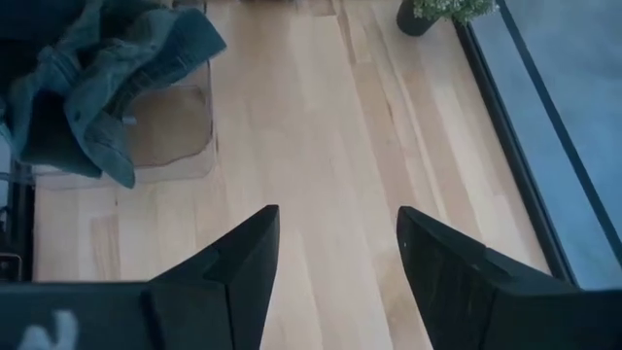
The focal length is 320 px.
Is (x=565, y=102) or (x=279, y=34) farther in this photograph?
(x=565, y=102)

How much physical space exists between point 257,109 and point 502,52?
1893mm

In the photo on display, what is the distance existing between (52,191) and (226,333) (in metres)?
0.480

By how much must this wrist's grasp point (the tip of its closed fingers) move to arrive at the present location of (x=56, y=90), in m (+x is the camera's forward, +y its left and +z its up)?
(0.168, 0.237, 0.092)

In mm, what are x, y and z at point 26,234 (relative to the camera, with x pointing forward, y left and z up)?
(388, 355, -77)

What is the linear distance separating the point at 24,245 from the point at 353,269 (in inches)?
16.47

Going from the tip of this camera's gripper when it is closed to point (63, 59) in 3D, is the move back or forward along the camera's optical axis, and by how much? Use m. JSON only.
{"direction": "forward", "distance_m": 0.162}

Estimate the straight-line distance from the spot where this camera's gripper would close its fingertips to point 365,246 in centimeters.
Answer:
36.9

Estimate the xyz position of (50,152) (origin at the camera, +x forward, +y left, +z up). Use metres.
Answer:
(0.271, 0.227, 0.018)

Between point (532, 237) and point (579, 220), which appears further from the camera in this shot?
point (579, 220)

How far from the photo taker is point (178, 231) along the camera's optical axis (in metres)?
0.423

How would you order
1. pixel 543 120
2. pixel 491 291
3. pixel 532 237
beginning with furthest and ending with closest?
1. pixel 543 120
2. pixel 532 237
3. pixel 491 291

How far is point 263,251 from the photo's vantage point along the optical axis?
0.084 metres

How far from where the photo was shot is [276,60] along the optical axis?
20.99 inches

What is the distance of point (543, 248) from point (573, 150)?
5.162 ft

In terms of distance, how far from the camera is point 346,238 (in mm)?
459

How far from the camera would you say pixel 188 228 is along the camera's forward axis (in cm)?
42.7

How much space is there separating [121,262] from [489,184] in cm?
56.6

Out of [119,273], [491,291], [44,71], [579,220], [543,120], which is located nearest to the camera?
[491,291]

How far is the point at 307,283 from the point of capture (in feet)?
1.414

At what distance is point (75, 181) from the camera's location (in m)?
0.419

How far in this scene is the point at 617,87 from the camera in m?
1.858

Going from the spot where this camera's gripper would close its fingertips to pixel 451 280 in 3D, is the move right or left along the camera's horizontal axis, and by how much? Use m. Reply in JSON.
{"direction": "right", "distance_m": 0.022}

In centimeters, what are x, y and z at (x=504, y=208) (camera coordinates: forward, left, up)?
(51.6, -32.1, -5.8)

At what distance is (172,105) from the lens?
47.4cm

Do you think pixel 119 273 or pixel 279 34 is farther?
pixel 279 34

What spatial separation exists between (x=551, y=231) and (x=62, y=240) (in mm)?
712
